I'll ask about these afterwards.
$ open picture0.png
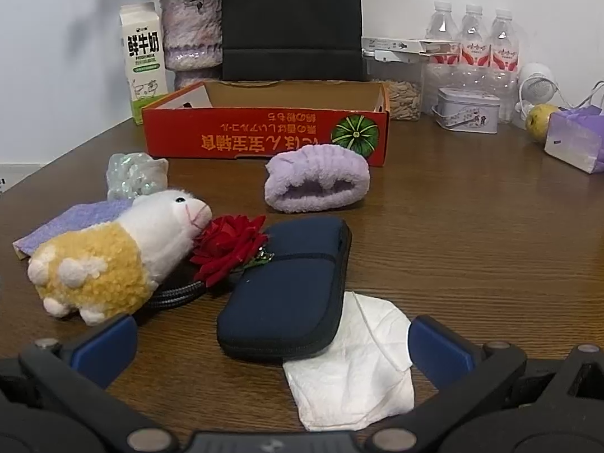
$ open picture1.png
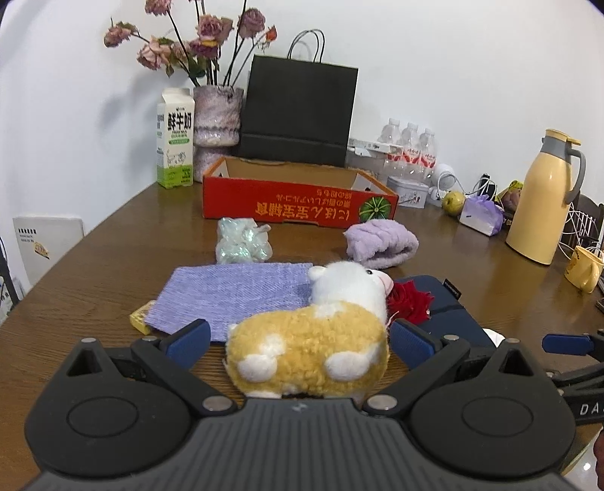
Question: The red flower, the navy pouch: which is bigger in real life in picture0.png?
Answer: navy pouch

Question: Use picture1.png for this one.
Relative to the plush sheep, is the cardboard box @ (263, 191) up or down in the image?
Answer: up

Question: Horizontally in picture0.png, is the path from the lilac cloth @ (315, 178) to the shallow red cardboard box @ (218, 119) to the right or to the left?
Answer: left

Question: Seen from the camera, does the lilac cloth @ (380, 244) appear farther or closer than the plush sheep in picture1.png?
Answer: farther

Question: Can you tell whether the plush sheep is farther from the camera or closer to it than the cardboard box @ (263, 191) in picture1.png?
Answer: closer

